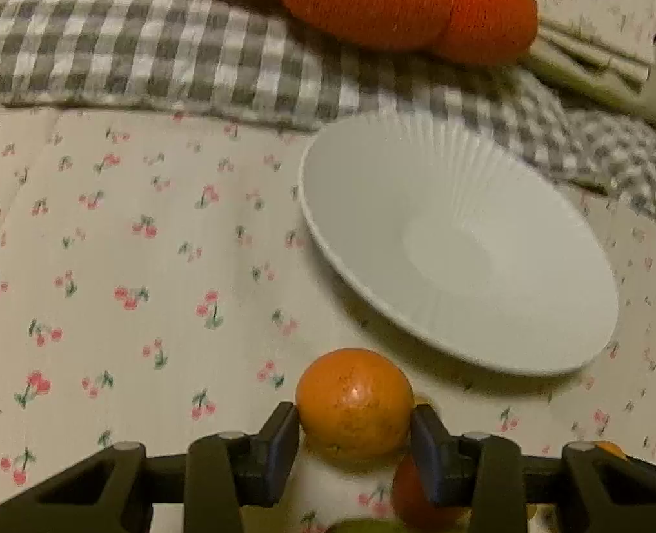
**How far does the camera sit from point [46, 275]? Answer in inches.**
Roughly 8.5 inches from the viewpoint.

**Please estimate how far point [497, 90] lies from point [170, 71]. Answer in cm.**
About 29.2 centimeters, straight-line.

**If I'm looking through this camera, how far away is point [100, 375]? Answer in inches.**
7.5 inches, roughly.

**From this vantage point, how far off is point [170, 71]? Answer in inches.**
Point [170, 71] sits about 12.3 inches away.

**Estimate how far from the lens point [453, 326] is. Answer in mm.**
240 millimeters, roughly.

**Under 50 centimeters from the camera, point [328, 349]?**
yes

